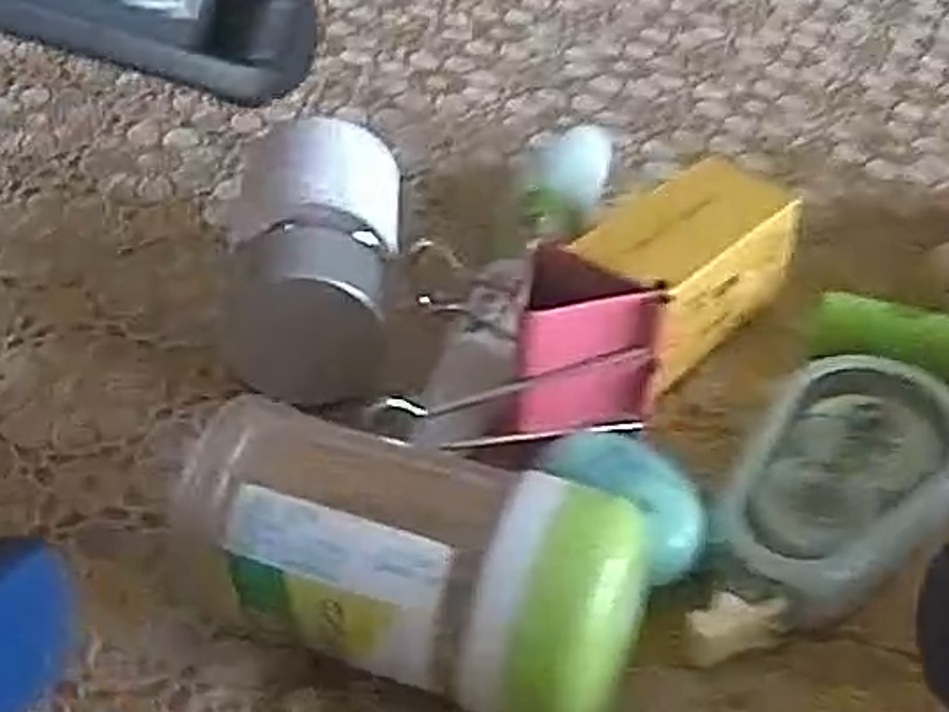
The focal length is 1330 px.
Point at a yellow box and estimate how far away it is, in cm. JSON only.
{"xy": [718, 228], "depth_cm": 31.9}
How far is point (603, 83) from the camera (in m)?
0.443
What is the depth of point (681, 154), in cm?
41.1
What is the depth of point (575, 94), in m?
0.437
